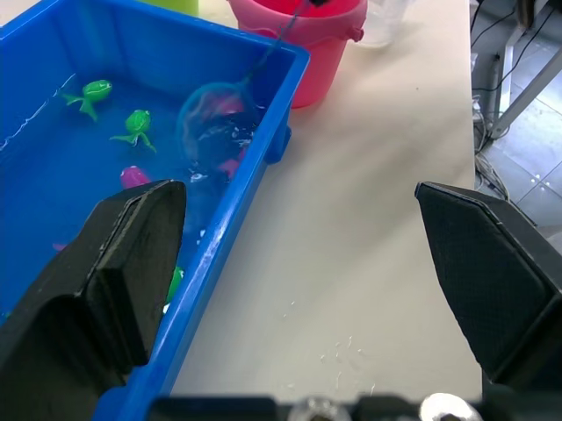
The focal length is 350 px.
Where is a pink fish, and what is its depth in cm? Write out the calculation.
Location: (133, 177)
Opposite edges: (120, 180), (143, 173)
Span in the image = √((143 - 120)² + (180 - 173)²) = 24 px
Actual span ≈ 1.7 cm
Distance from the camera = focal length × actual span / span in the image = 350 × 1.7 / 24 = 24.8 cm
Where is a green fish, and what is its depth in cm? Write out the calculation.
Location: (137, 123)
Opposite edges: (133, 145), (143, 111)
Span in the image = √((143 - 133)² + (145 - 111)²) = 35 px
Actual span ≈ 2.8 cm
Distance from the camera = focal length × actual span / span in the image = 350 × 2.8 / 35 = 28.0 cm
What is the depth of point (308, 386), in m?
0.21
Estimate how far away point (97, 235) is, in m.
0.06
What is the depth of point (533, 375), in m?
0.06
